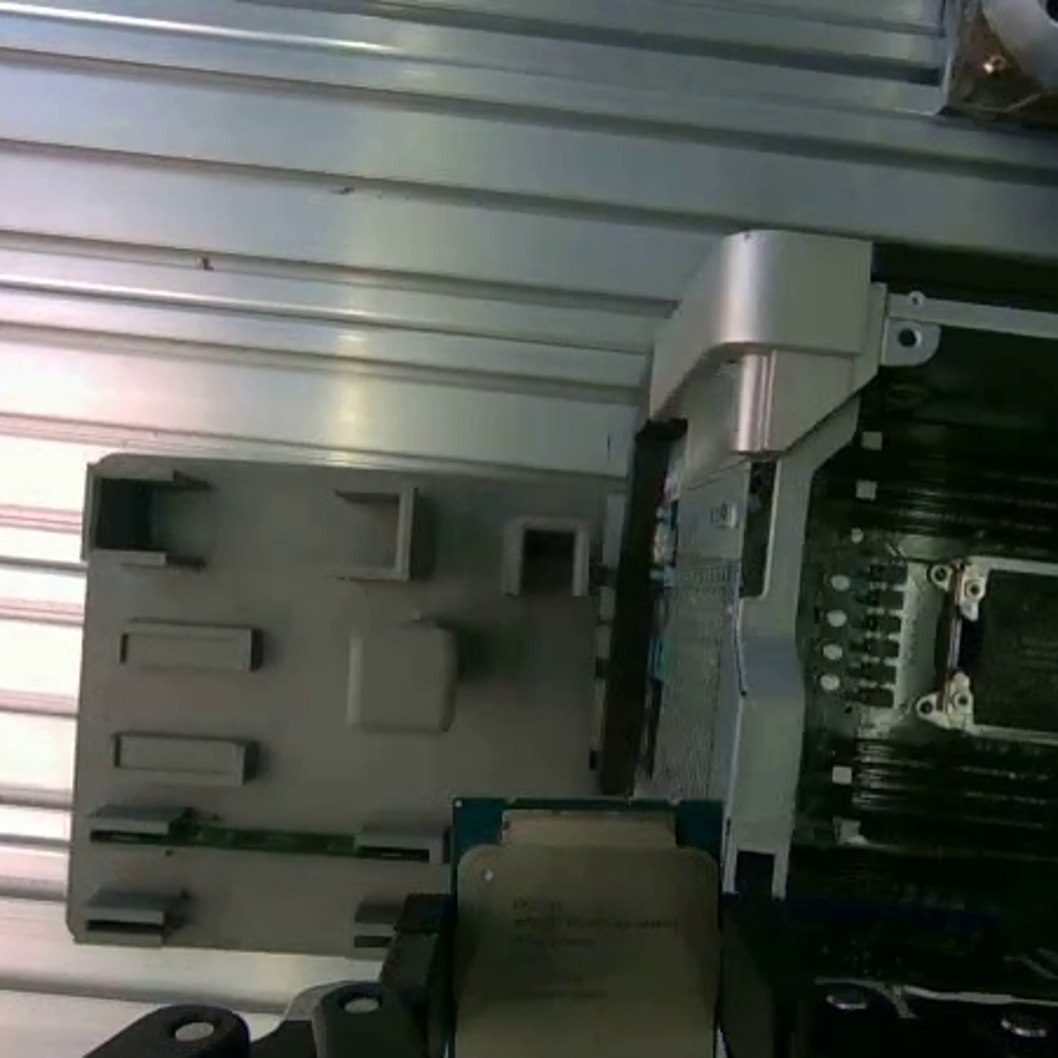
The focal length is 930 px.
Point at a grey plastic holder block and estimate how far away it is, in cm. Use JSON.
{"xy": [362, 662], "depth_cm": 25.7}
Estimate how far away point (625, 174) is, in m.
0.406
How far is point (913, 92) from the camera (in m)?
0.412
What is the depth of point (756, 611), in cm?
25.0
